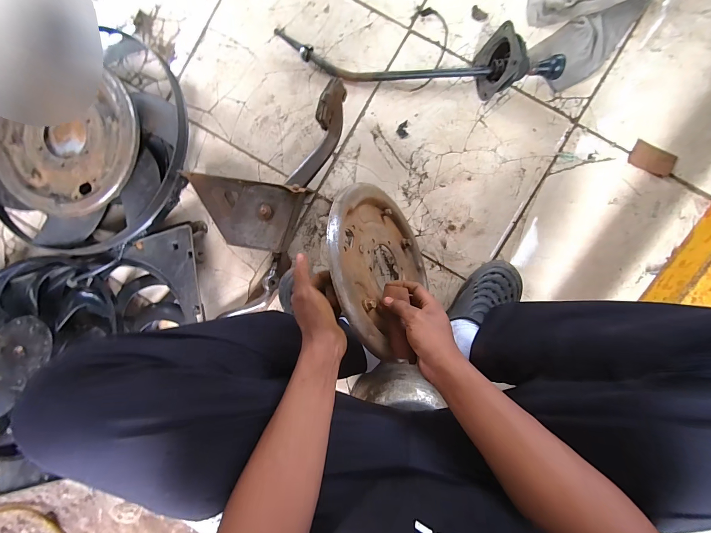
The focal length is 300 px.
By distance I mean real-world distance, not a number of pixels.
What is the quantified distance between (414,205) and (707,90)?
1.967 ft

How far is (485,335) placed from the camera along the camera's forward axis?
0.52 m

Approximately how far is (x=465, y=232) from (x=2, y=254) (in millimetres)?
1036

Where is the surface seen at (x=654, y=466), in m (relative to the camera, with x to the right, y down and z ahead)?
(0.297, 0.199, 0.303)

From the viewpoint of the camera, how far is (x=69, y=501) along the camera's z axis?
69.6 centimetres

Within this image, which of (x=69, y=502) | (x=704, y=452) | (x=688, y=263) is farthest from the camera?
(x=69, y=502)

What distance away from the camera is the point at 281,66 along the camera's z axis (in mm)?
653

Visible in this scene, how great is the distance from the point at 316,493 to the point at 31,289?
2.300 feet

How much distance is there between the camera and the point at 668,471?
298 millimetres

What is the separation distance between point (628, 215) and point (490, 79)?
396mm

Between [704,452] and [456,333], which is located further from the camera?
[456,333]

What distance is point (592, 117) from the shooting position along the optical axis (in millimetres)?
621

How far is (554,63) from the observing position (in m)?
0.58

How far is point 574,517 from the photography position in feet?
0.91

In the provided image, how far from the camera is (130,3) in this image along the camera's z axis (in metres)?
0.64

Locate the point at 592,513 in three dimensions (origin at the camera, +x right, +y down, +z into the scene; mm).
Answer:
(211, 220, 272)

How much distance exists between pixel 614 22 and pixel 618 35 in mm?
26

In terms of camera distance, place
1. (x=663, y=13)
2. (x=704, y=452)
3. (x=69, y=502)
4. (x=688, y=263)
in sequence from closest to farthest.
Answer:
(x=704, y=452) → (x=688, y=263) → (x=663, y=13) → (x=69, y=502)

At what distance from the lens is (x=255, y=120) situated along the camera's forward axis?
66.2 centimetres

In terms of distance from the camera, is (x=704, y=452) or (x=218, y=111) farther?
(x=218, y=111)

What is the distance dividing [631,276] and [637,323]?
14.58 inches

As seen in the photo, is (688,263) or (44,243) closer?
(688,263)

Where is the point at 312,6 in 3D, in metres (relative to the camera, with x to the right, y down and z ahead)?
(-0.089, -0.542, 0.636)
